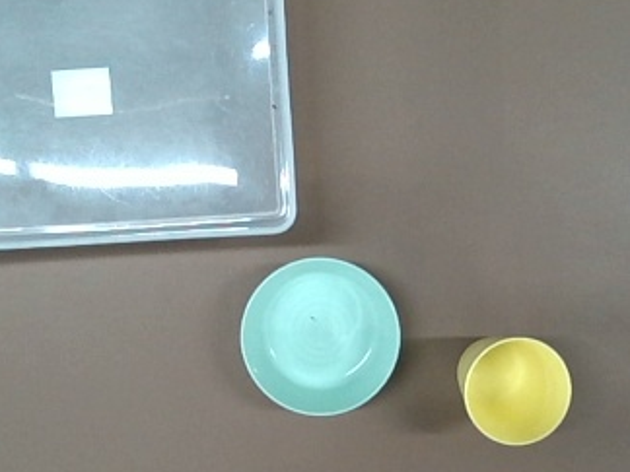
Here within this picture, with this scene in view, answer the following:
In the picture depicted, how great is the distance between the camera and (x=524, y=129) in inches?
23.63

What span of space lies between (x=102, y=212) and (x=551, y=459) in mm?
415

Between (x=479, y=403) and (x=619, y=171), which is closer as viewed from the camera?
(x=479, y=403)

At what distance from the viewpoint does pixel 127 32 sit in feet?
1.978

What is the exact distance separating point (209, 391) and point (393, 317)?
0.527 ft

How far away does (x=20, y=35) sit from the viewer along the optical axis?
604 millimetres

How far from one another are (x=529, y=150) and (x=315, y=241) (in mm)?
183

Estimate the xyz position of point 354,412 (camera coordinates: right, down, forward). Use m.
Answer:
(0.032, 0.144, 0.601)

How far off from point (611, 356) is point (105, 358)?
409 mm

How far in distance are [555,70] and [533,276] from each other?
16.1 centimetres

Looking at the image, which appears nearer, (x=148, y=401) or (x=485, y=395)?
(x=485, y=395)

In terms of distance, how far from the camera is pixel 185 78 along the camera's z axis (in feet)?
1.978

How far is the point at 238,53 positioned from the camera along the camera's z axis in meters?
0.603

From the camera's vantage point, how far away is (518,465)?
60.0cm

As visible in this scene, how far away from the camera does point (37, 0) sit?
0.603 m

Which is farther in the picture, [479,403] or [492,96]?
[492,96]

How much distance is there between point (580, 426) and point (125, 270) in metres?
0.390

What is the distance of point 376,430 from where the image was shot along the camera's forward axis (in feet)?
1.972

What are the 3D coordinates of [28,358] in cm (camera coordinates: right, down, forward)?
(-23.1, 9.9, 60.3)

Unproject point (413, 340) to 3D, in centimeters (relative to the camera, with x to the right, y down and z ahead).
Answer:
(7.9, 8.5, 60.1)

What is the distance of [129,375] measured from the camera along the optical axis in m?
0.602
